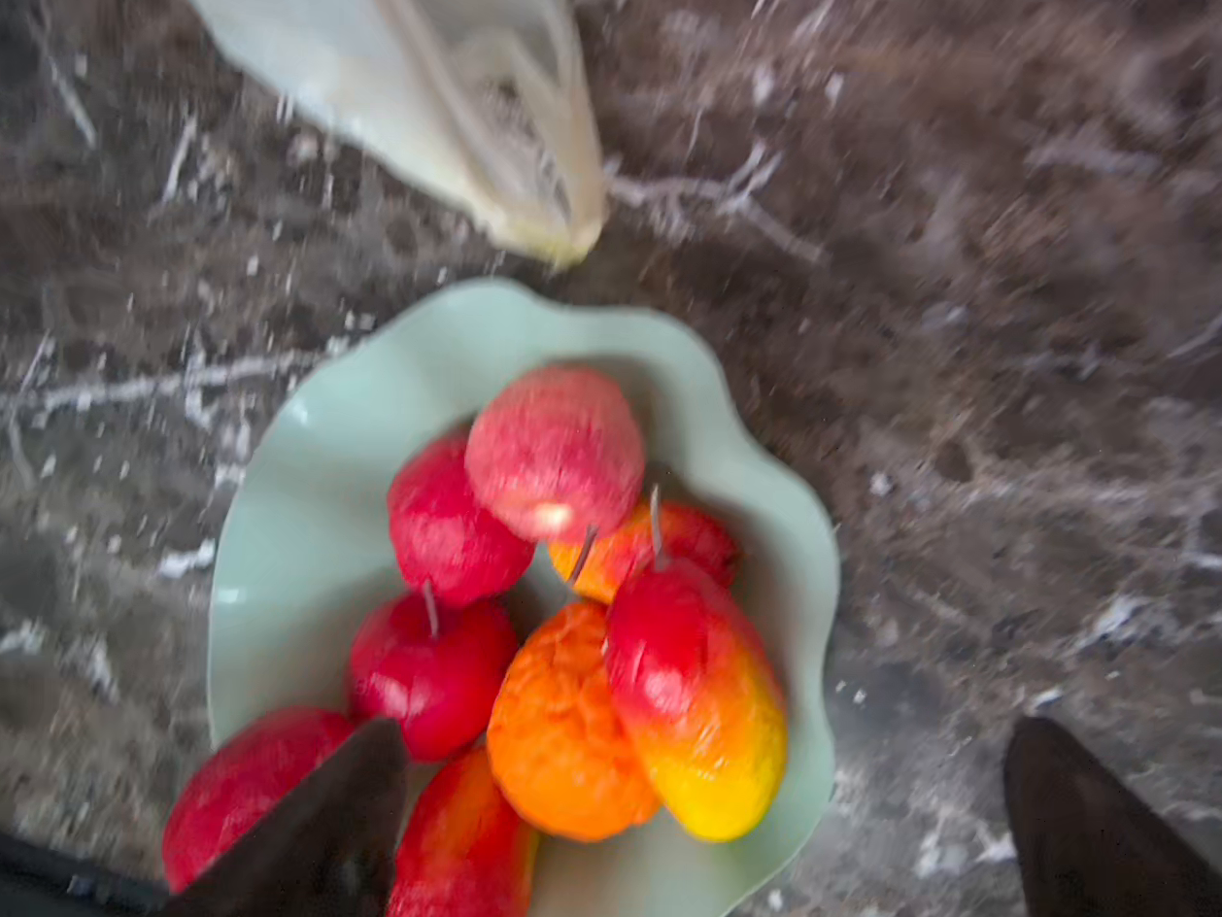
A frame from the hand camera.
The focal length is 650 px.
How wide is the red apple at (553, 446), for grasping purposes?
56 mm.

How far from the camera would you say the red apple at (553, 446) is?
206 mm.

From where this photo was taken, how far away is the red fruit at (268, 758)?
208 mm.

